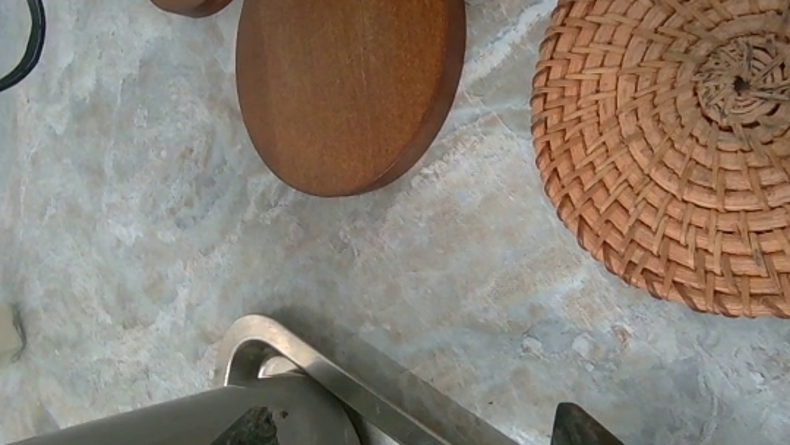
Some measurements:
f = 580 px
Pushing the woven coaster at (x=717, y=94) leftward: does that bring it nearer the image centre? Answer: yes
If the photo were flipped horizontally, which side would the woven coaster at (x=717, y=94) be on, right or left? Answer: left
